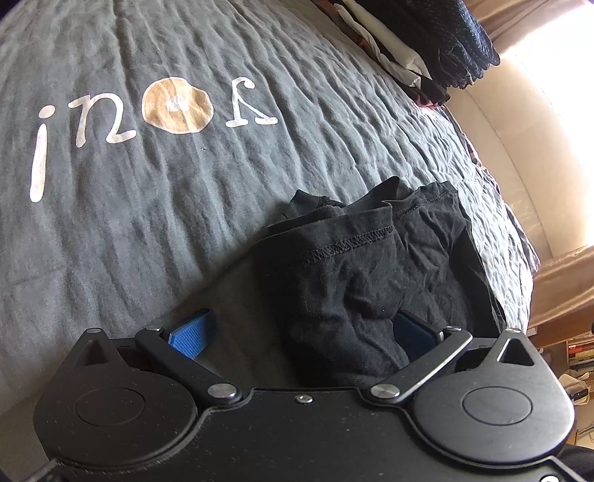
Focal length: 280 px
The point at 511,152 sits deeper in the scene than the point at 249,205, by 89.0 centimetres.
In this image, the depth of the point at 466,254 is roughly 25.1 centimetres.
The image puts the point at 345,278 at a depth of 14.7 centimetres.
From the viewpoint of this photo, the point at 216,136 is 17.7 centimetres away.
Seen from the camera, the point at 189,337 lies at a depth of 10.5 centimetres.
